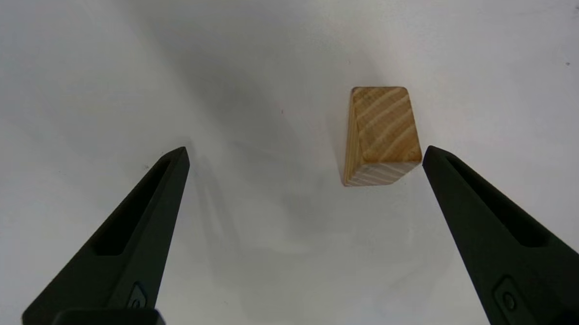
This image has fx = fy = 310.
So how far is the surface at (133, 224) from the triangular building block at (383, 134)?
Options: 0.167 m | 0.096 m | 0.288 m

0.096 m

So how far is the surface at (356, 240) from the surface at (241, 30)?
Options: 0.066 m | 0.119 m

0.119 m

So how far is the surface at (65, 10) from the surface at (536, 296)?
Options: 0.083 m | 0.166 m

0.166 m

